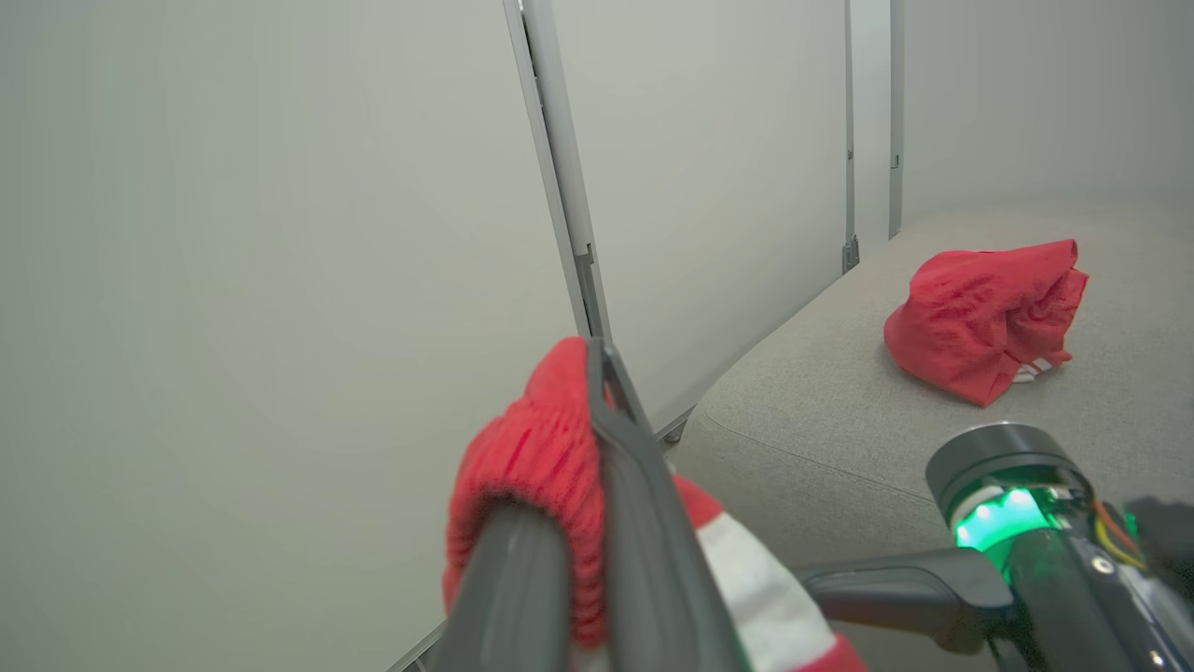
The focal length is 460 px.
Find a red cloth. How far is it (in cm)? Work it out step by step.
Pixel: (980, 323)
Edge pixels: (981, 252), (995, 398)
Apparent span = sqrt((995 - 981)^2 + (398 - 252)^2) = 147 px
Real span: about 13.5 cm
Depth = focal length * real span / apparent span = 460 * 13.5 / 147 = 42.2 cm
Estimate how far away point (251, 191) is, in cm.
43.0
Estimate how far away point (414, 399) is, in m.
0.575
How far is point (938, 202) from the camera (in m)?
1.310
